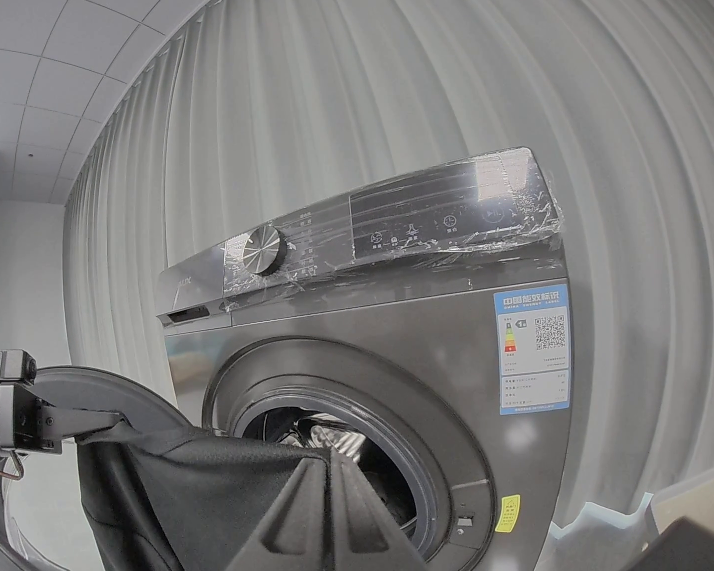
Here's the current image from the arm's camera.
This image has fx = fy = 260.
A string stretched from pixel x=349, y=170 to pixel x=408, y=131 would measure 214mm.
Of the pair pixel x=367, y=381 and pixel x=349, y=170, the one farther out is pixel x=349, y=170.
Pixel x=408, y=131 has a depth from the camera of 710mm.
From the viewpoint of this photo, pixel x=350, y=361 is 266mm away.
Relative to the camera, pixel x=212, y=361 sits at a depth of 343mm.
The camera sees pixel x=328, y=249 at a depth of 266mm.
